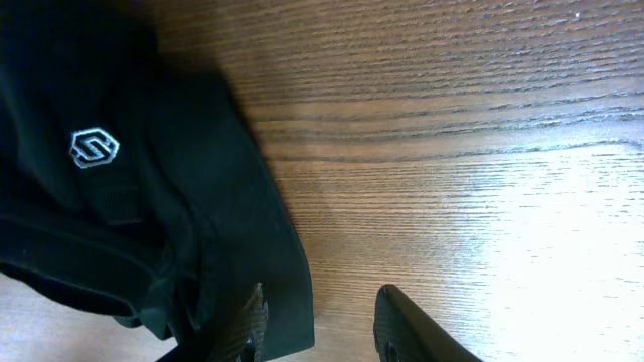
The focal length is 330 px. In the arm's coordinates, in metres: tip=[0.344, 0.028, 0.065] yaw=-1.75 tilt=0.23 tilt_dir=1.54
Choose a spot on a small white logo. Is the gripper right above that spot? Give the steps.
Small white logo: pixel (95, 145)
Going straight down, the gripper lands at: (353, 185)
Error right in the picture ≈ -0.101 m
Error up in the picture ≈ 0.028 m
Picture right, in the arm's axes = (cos(yaw), sin(yaw)) = (cos(-1.75), sin(-1.75)) = (-0.178, -0.984)
Picture up, in the arm's axes = (-sin(yaw), cos(yaw)) = (0.984, -0.178)
Move = error right × picture right + error up × picture up = -0.101 × (-0.178, -0.984) + 0.028 × (0.984, -0.178) = (0.046, 0.094) m
Target = tip + move = (0.344, 0.028) + (0.046, 0.094) = (0.390, 0.122) m
Length of the move = √(0.046² + 0.094²) = 0.105 m
Lined up (within 0.02 m)? 0.105 ≥ 0.02, so no
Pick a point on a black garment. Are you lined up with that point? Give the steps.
Black garment: pixel (146, 234)
Going straight down, the gripper lands at: (353, 185)
Error right in the picture ≈ -0.093 m
Error up in the picture ≈ -0.019 m
Picture right, in the arm's axes = (cos(yaw), sin(yaw)) = (cos(-1.75), sin(-1.75)) = (-0.178, -0.984)
Picture up, in the arm's axes = (-sin(yaw), cos(yaw)) = (0.984, -0.178)
Move = error right × picture right + error up × picture up = -0.093 × (-0.178, -0.984) + (-0.019) × (0.984, -0.178) = (-0.002, 0.095) m
Target = tip + move = (0.344, 0.028) + (-0.002, 0.095) = (0.342, 0.123) m
Length of the move = √((-0.002)² + 0.095²) = 0.095 m
Lined up (within 0.02 m)? 0.095 ≥ 0.02, so no
